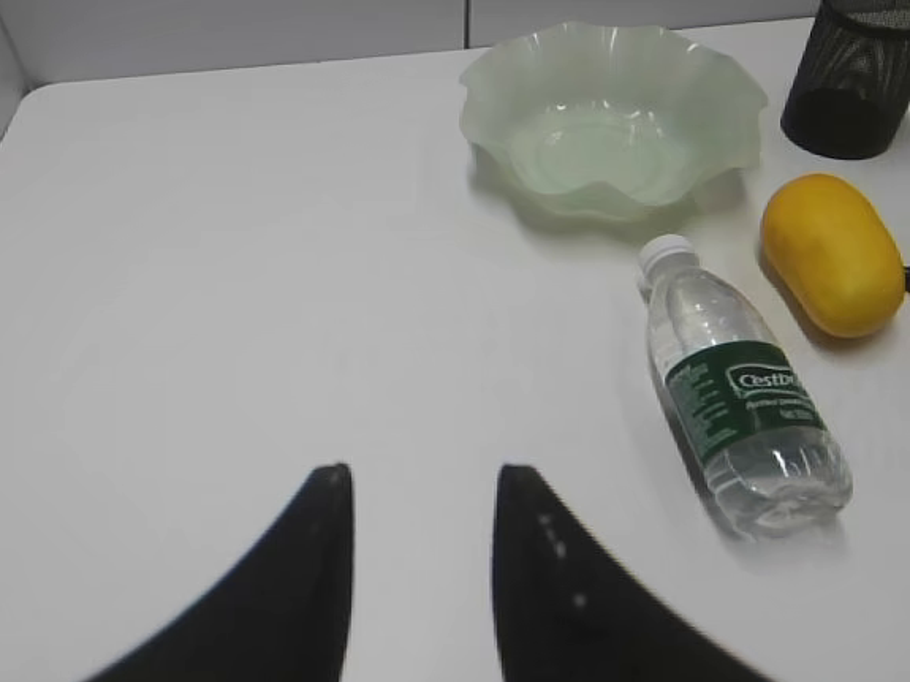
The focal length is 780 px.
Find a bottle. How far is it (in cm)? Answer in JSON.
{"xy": [774, 467], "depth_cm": 35.1}
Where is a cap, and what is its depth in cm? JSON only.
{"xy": [668, 246], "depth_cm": 46.2}
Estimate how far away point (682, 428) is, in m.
0.396
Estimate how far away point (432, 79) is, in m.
0.676
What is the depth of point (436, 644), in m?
0.343
